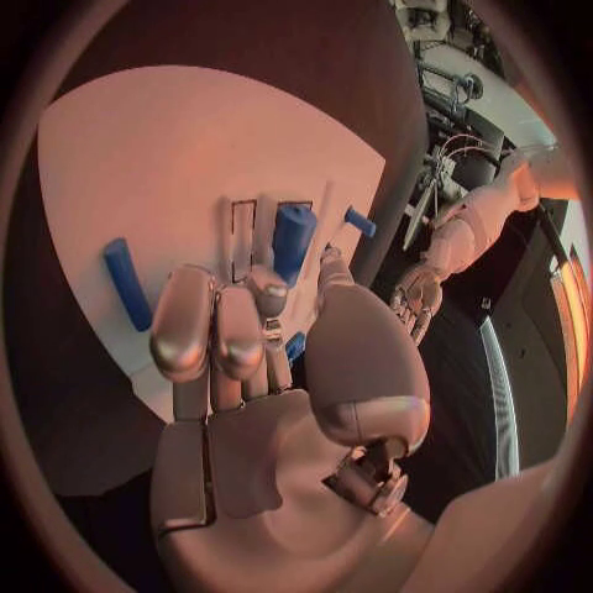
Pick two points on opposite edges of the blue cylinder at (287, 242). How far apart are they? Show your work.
Real span ≈ 2.8 cm
Opposite edges: (273, 240), (309, 246)
Span in pixels = √((309 - 273)² + (246 - 240)²) = 36 px
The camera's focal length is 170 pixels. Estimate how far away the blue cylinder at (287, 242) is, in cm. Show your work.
Depth = focal length · real span / span in pixels = 170 · 2.8 / 36 = 13.2 cm
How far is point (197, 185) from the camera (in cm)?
8.5
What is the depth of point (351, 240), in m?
0.286
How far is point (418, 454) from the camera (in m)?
0.625
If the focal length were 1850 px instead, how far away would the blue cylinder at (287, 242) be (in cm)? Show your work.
Depth = focal length · real span / span in pixels = 1850 · 2.8 / 36 = 143.9 cm
